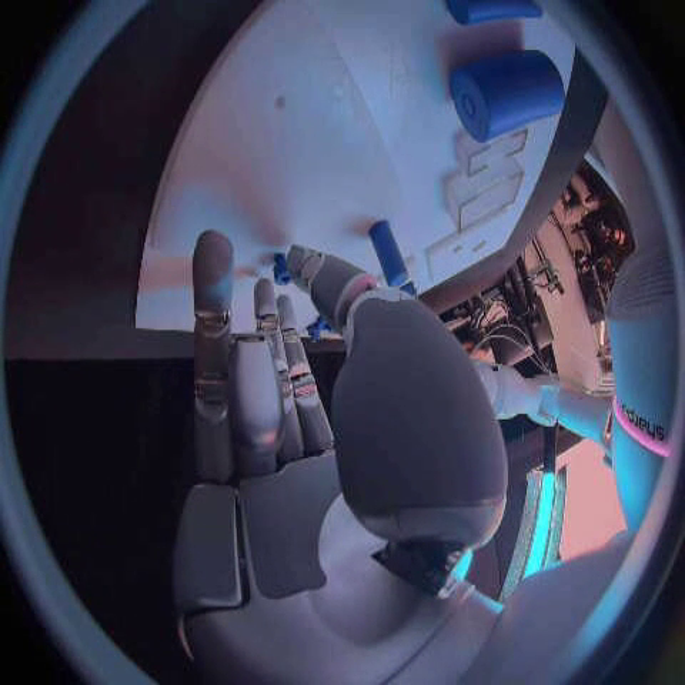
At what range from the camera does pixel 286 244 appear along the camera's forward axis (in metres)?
0.117

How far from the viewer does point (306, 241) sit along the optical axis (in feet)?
0.398

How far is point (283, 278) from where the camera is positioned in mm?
119
